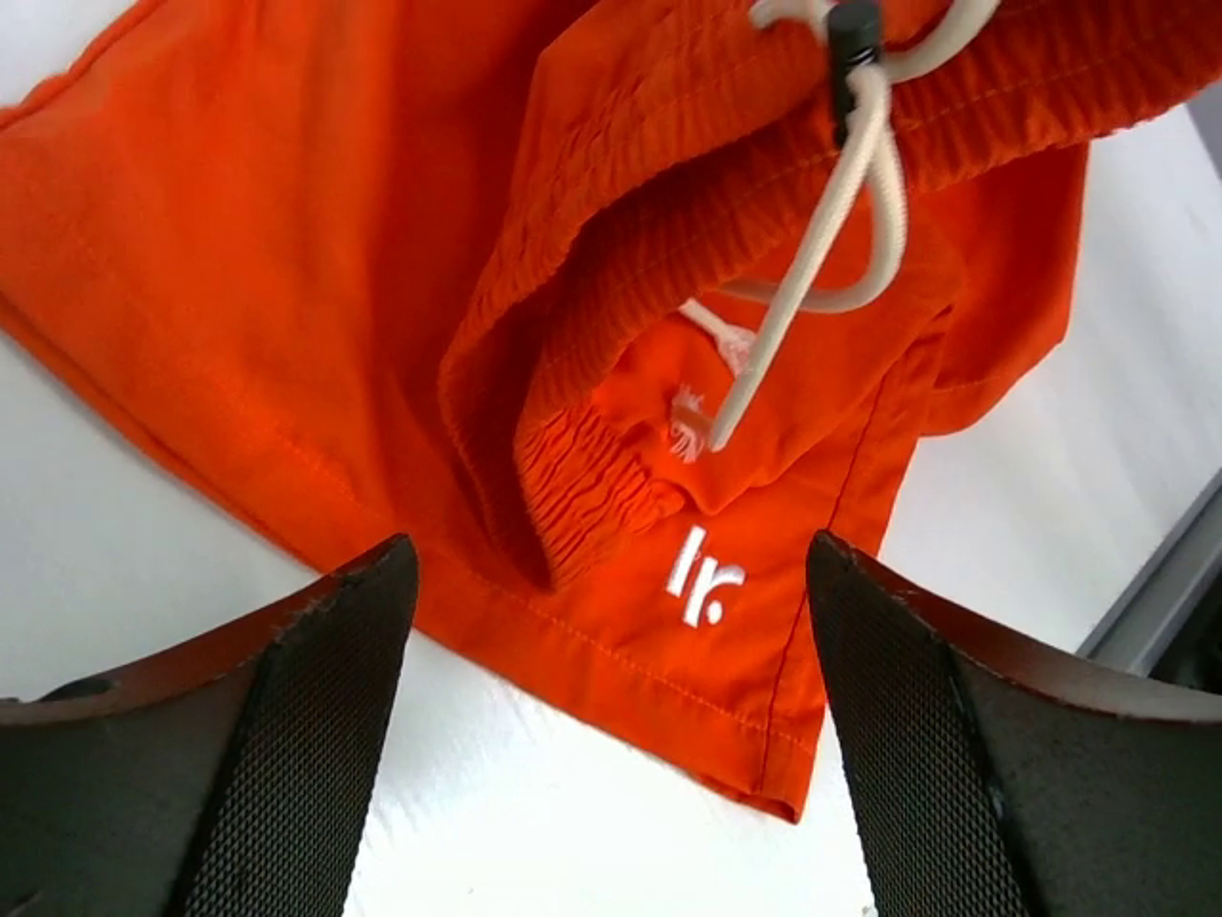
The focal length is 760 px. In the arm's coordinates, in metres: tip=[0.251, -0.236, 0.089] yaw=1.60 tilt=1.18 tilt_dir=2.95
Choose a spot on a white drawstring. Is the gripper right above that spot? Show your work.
White drawstring: pixel (867, 128)
Spot straight below the gripper: (483, 576)
Offset right in the image ≈ 0.013 m
Offset up in the image ≈ 0.056 m
Image right, in the arm's axes = (cos(yaw), sin(yaw)) = (cos(1.60), sin(1.60)) = (-0.029, 1.000)
Image up, in the arm's axes = (-sin(yaw), cos(yaw)) = (-1.000, -0.029)
Move = offset right · image right + offset up · image up = 0.013 · (-0.029, 1.000) + 0.056 · (-1.000, -0.029) = (-0.056, 0.011) m
Goal = tip + move = (0.251, -0.236) + (-0.056, 0.011) = (0.195, -0.225) m
Distance to move = √((-0.056)² + 0.011²) = 0.057 m
Lined up (within 0.02 m)? 0.057 ≥ 0.02, so no
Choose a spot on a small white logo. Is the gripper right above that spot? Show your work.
Small white logo: pixel (711, 574)
Spot straight below the gripper: (483, 576)
Offset right in the image ≈ 0.080 m
Offset up in the image ≈ 0.004 m
Image right, in the arm's axes = (cos(yaw), sin(yaw)) = (cos(1.60), sin(1.60)) = (-0.029, 1.000)
Image up, in the arm's axes = (-sin(yaw), cos(yaw)) = (-1.000, -0.029)
Move = offset right · image right + offset up · image up = 0.080 · (-0.029, 1.000) + 0.004 · (-1.000, -0.029) = (-0.006, 0.080) m
Goal = tip + move = (0.251, -0.236) + (-0.006, 0.080) = (0.245, -0.156) m
Distance to move = √((-0.006)² + 0.080²) = 0.080 m
Lined up (within 0.02 m)? 0.080 ≥ 0.02, so no
